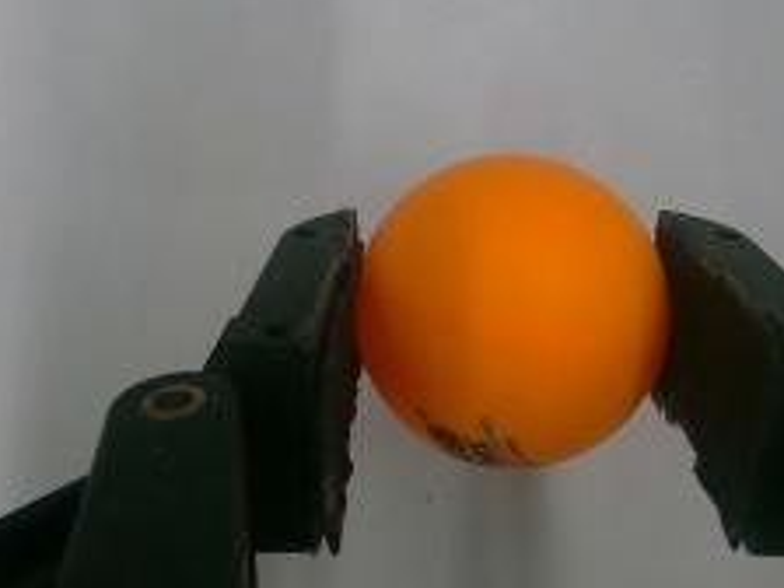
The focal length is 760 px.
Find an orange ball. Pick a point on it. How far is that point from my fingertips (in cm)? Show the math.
Where the fingertips would meet: pixel (506, 275), depth ≈ 11.4 cm
Orange ball: pixel (509, 302), depth ≈ 7.6 cm
Forward = object depth − fingertip depth = 7.6 − 11.4 = -3.8 cm
Right of the fingertips ≈ -0.3 cm
Down from the fingertips ≈ 0.0 cm
Straight-line distance = √(forward² + right² + down²) = √((-3.8)² + (-0.3)² + 0.0²) = 3.8 cm
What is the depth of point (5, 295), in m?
0.169
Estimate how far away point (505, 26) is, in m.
0.169
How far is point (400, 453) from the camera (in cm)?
15.8
